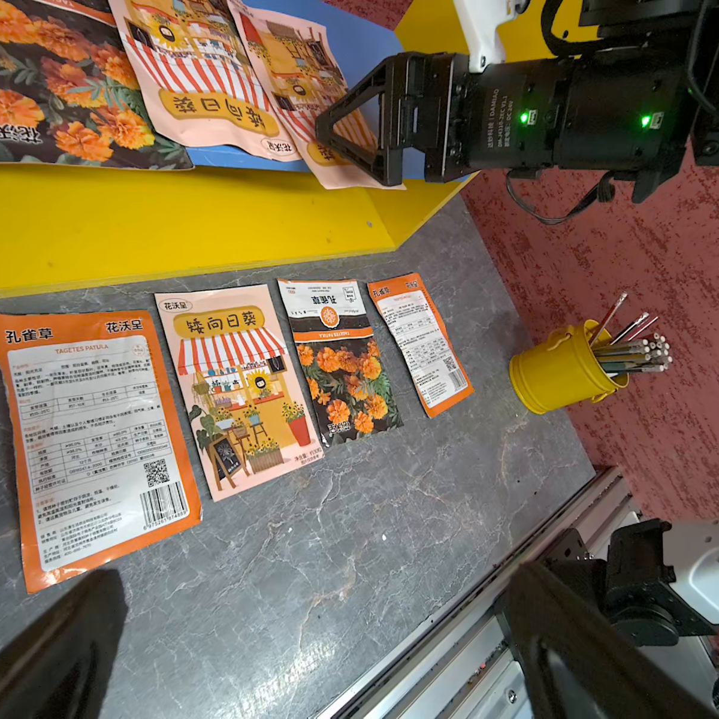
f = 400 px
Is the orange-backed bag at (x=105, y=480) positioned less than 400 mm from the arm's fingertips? Yes
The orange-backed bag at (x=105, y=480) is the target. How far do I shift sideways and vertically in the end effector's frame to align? Left: 145 mm / down: 110 mm
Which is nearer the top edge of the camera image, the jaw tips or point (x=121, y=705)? The jaw tips
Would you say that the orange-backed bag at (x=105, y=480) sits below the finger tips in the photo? No
